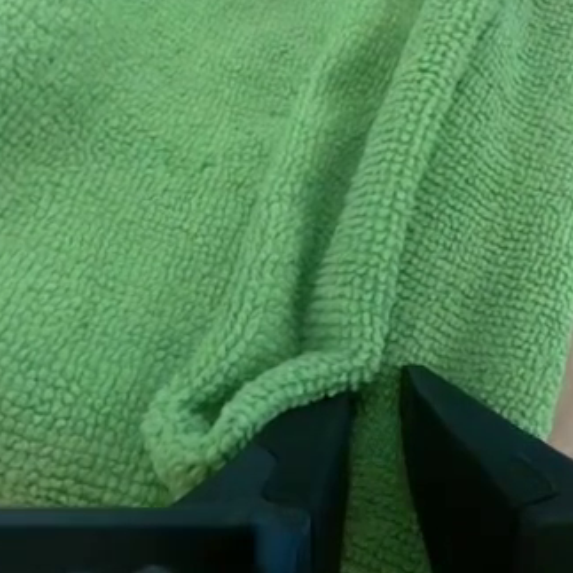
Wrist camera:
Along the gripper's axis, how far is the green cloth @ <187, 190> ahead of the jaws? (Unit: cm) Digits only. 3
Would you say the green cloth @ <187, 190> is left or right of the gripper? left
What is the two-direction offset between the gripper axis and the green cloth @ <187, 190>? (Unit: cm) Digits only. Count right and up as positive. (-4, 3)
